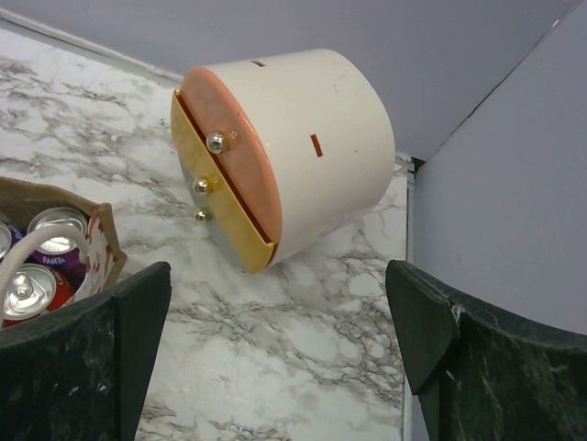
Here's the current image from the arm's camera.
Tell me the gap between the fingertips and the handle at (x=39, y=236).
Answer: 7.3 in.
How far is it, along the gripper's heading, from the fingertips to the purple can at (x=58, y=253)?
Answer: 5.0 in.
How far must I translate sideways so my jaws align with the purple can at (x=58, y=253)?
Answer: 9.0 in left.
